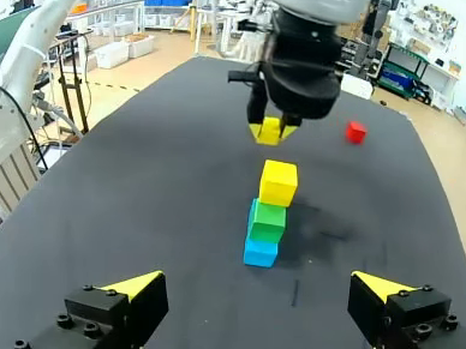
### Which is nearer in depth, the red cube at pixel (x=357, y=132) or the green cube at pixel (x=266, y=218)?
the green cube

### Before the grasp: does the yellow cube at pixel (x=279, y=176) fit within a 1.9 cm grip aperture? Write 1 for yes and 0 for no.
0

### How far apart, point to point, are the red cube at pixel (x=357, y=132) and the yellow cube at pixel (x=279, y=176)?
30.3 cm

